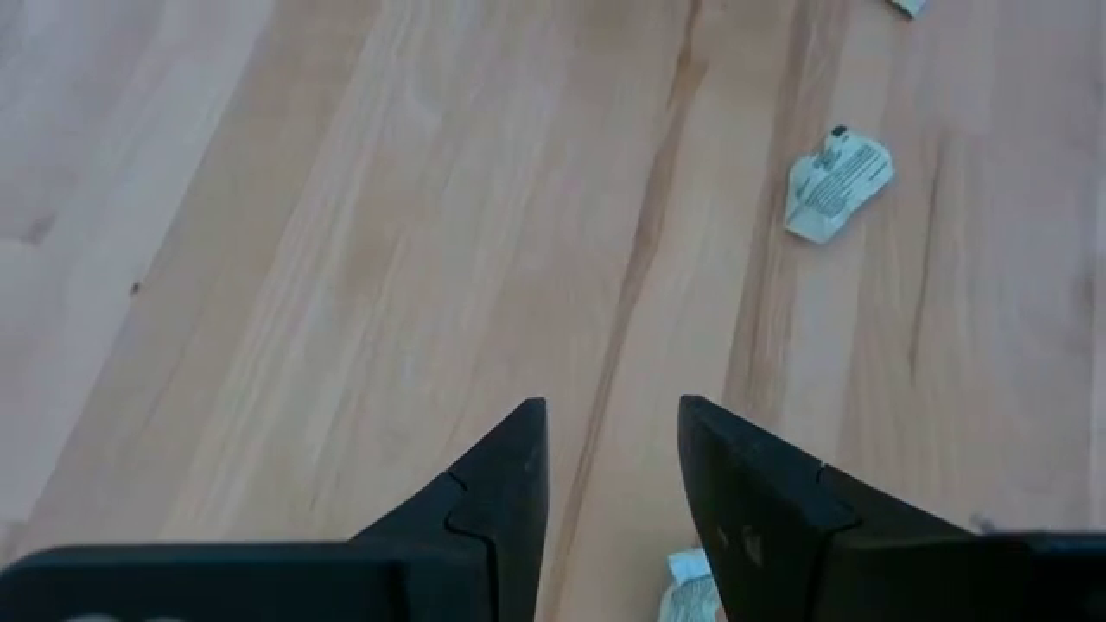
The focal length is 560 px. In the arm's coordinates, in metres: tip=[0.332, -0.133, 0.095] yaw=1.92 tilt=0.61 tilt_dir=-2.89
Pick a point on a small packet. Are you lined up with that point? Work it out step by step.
Small packet: pixel (839, 175)
Where the gripper would land if it went straight down: (567, 439)
Offset right in the image ≈ 0.112 m
Offset up in the image ≈ 0.107 m
Image right, in the arm's axes = (cos(yaw), sin(yaw)) = (cos(1.92), sin(1.92)) = (-0.342, 0.940)
Image up, in the arm's axes = (-sin(yaw), cos(yaw)) = (-0.940, -0.342)
Move = offset right × image right + offset up × image up = 0.112 × (-0.342, 0.940) + 0.107 × (-0.940, -0.342) = (-0.139, 0.069) m
Goal = tip + move = (0.332, -0.133) + (-0.139, 0.069) = (0.193, -0.064) m
Length of the move = √((-0.139)² + 0.069²) = 0.155 m
Lined up (within 0.02 m)? 0.155 ≥ 0.02, so no
